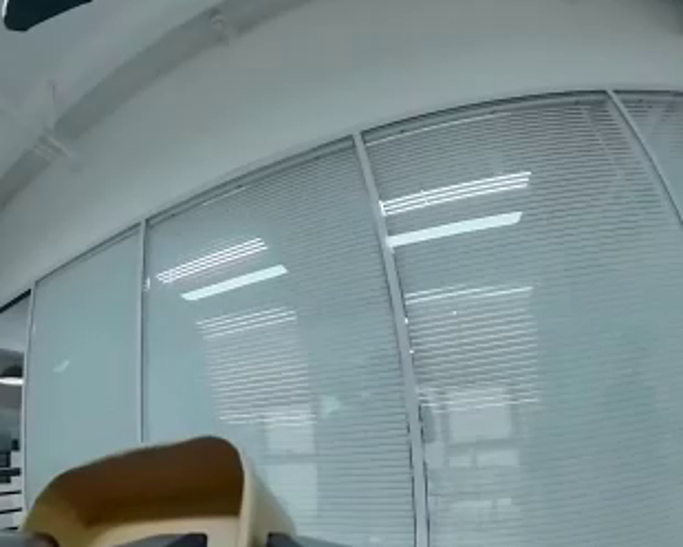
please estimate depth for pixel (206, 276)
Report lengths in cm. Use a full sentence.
Relative to the camera, pixel (206, 276) sits at a depth of 132.2 cm.
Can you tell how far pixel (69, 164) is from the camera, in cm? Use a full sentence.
Relative to the camera, pixel (69, 164) sits at a depth of 207.7 cm.
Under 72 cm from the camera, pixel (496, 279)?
No.
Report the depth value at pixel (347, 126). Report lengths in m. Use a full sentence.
In this image, the depth of pixel (347, 126) is roughly 1.413 m.
